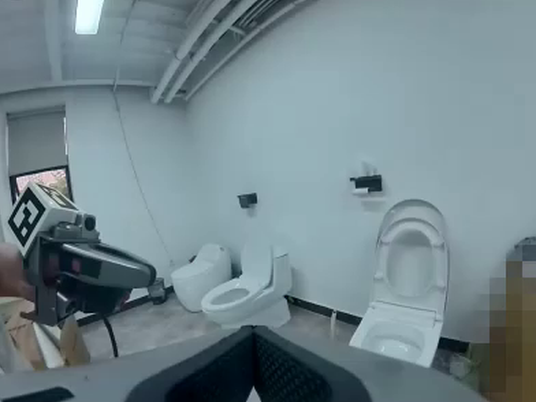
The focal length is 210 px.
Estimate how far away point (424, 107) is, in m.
0.87
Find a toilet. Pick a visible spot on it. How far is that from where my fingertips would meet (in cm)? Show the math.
Where the fingertips would meet: pixel (242, 325), depth ≈ 10.7 cm
Toilet: pixel (253, 298), depth ≈ 144.7 cm
Forward = object depth - fingertip depth = 144.7 - 10.7 = 134.0 cm
Right of the fingertips ≈ -0.8 cm
Down from the fingertips ≈ 46.1 cm
Total distance = sqrt(forward^2 + right^2 + down^2) = sqrt(134.0^2 + (-0.8)^2 + 46.1^2) = 141.7 cm
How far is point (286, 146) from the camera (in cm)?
164.2
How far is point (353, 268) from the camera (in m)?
1.44
